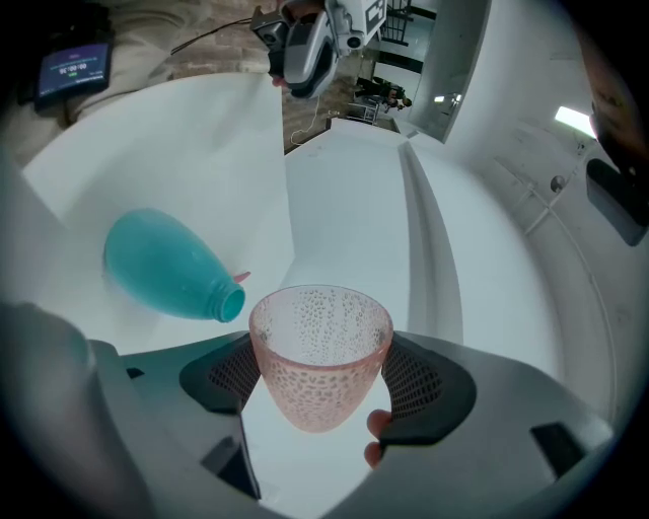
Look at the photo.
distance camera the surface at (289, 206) Approx. 96.0 cm
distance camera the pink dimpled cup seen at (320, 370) Approx. 5.1 cm
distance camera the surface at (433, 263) Approx. 79.4 cm
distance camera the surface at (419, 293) Approx. 69.1 cm
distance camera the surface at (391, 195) Approx. 119.3 cm
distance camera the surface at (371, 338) Approx. 9.2 cm
